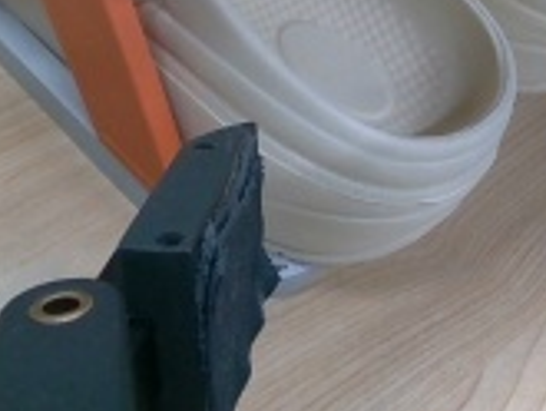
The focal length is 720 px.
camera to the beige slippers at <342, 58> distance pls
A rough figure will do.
Close to 20 centimetres.
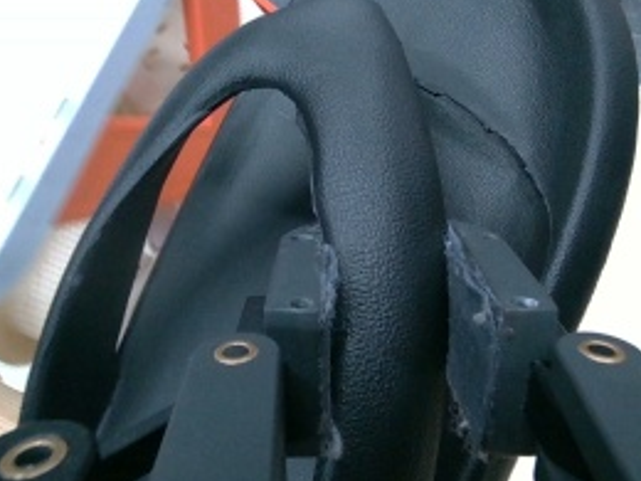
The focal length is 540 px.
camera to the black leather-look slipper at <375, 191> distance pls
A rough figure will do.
Close to 10 centimetres.
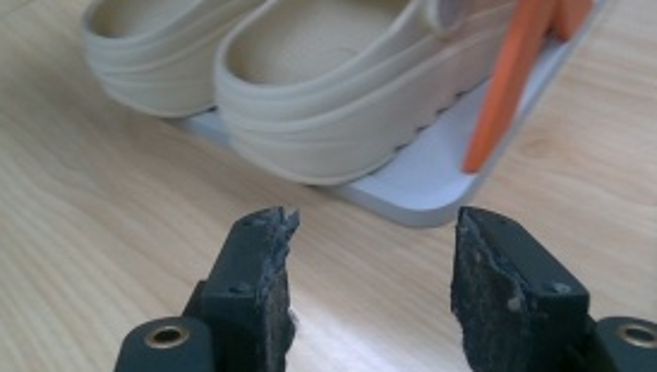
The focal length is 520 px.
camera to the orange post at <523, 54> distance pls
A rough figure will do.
Close to 22 centimetres.
